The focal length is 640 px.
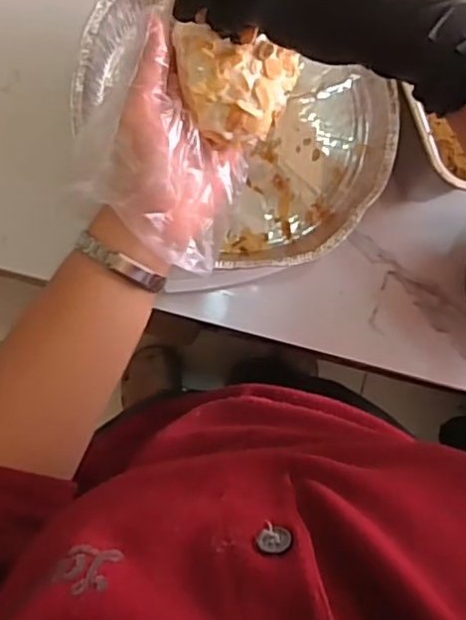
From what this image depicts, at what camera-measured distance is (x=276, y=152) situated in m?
0.475

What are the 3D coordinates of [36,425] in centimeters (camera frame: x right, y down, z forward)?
(-11.2, 6.6, 37.7)

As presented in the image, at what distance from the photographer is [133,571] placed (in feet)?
0.768

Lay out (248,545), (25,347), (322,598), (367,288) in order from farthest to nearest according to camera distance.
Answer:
(367,288), (25,347), (248,545), (322,598)

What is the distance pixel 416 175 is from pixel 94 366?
11.36 inches

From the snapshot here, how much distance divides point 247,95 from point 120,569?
0.847 ft

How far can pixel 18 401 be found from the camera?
369 millimetres

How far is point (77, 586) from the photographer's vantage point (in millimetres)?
227

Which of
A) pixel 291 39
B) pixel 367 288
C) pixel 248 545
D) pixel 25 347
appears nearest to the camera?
pixel 248 545

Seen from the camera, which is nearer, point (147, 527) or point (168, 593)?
point (168, 593)

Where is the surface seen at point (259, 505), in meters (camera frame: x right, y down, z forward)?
(0.011, 0.078, 0.257)

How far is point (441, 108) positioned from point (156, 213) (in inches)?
6.35

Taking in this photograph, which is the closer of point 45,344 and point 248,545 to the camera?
point 248,545

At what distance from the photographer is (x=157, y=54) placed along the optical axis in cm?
35.4

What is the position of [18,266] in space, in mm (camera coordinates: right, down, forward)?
(-167, -34, 516)

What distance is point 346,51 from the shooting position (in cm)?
26.2

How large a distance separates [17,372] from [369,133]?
296 millimetres

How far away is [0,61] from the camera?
1.651 feet

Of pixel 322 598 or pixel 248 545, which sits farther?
pixel 248 545

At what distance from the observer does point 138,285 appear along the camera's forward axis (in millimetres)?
383

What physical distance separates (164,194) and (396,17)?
159 millimetres

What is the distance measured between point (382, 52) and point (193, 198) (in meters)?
0.150

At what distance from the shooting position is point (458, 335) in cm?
51.7
